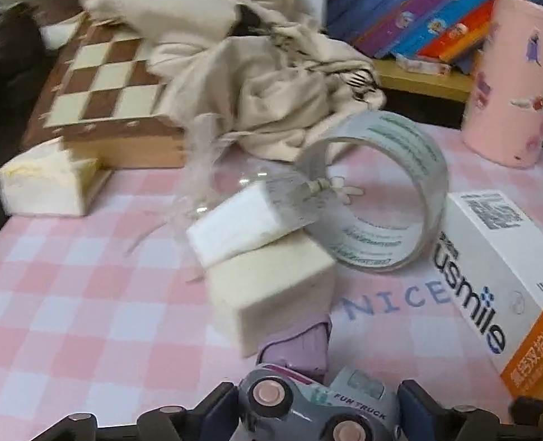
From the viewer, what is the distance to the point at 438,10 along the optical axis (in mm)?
424

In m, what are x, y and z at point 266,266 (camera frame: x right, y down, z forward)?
(-0.002, 0.020, 0.184)

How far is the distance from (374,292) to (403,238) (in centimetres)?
4.7

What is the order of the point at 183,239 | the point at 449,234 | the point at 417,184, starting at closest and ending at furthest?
the point at 417,184 → the point at 449,234 → the point at 183,239

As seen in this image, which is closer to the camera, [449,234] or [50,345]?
[50,345]

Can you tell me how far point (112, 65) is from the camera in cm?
32.6

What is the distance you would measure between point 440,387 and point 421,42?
417 mm

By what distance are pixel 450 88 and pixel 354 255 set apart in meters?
0.281

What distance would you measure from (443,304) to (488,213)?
0.191ft

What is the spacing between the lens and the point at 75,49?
341 millimetres

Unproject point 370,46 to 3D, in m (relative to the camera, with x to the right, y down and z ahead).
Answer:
(0.111, -0.213, 0.463)

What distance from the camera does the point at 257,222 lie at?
0.184 metres

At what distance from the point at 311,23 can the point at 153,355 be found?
0.318m

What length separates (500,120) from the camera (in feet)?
1.122

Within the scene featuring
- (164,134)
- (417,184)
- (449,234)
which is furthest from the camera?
(164,134)

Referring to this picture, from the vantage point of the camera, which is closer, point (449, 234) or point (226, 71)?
point (449, 234)

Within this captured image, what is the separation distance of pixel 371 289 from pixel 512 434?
0.153 m

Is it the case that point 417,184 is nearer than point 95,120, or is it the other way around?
point 417,184

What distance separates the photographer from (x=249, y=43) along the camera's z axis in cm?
30.4

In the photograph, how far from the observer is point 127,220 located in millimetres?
278

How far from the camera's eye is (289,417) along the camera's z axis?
119 mm

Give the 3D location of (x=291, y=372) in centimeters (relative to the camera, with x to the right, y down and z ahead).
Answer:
(0.6, 5.0, 13.2)

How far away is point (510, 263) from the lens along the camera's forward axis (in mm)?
169
